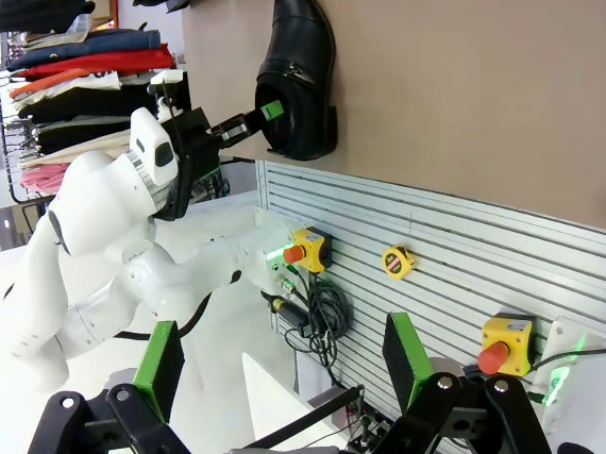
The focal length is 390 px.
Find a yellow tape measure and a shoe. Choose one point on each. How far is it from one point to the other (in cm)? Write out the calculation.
Yellow tape measure: at (398, 261), depth ≈ 68.0 cm
Shoe: at (296, 69), depth ≈ 50.5 cm
Offset across the image ≈ 34.4 cm
Depth offset = 68.0 - 50.5 = 17.5 cm
Total distance = √(offset across the image² + depth offset²) = √(34.4² + 17.5²) = 38.6 cm
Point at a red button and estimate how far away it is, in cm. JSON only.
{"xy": [492, 358], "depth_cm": 45.1}
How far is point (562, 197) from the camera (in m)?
0.307
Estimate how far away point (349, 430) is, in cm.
78.4
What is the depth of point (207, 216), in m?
2.046
